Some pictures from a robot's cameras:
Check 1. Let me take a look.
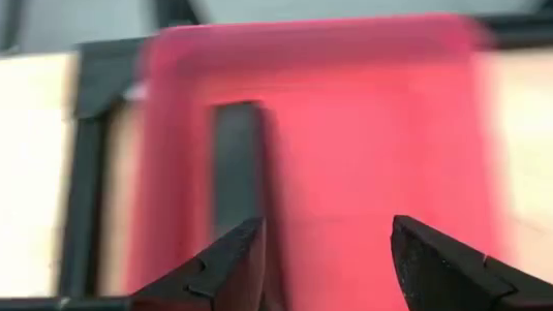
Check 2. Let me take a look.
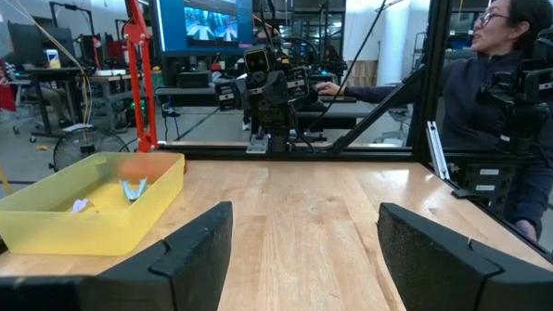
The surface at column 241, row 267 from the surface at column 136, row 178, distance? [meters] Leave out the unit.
0.356
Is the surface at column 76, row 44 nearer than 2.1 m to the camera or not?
No.
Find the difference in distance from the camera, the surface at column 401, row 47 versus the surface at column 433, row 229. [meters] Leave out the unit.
4.155
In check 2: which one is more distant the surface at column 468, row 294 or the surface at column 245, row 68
surface at column 245, row 68
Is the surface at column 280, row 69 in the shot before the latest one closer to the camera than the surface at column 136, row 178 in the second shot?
Yes.
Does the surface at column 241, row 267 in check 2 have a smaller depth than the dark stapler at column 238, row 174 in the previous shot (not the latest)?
No.
